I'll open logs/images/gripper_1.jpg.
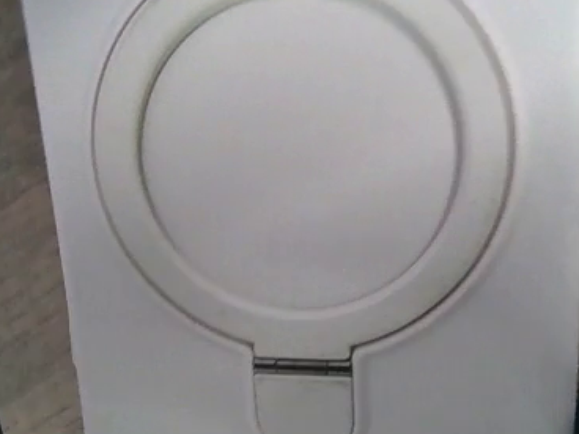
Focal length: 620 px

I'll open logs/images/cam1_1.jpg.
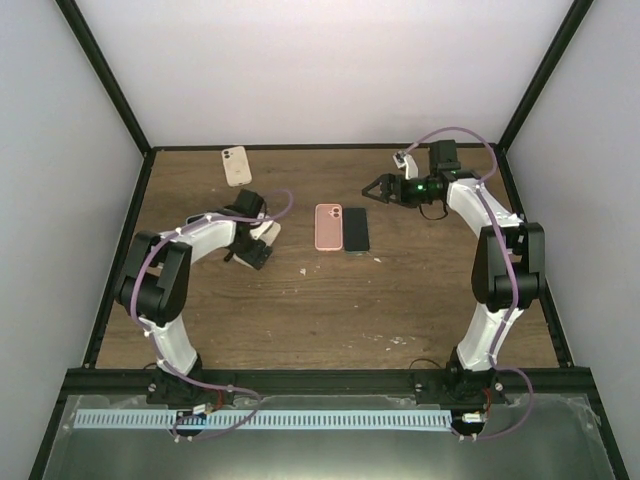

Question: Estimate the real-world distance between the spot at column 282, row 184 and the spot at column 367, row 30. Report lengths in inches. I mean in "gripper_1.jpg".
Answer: 0.9

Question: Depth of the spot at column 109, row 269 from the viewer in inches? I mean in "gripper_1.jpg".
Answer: 3.6

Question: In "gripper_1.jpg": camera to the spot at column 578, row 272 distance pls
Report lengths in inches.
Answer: 3.3

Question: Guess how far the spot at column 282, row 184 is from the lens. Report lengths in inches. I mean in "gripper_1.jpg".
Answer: 3.3

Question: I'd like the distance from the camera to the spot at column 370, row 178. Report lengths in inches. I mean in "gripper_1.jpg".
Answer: 3.3

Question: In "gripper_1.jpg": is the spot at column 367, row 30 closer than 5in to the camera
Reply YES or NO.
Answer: YES

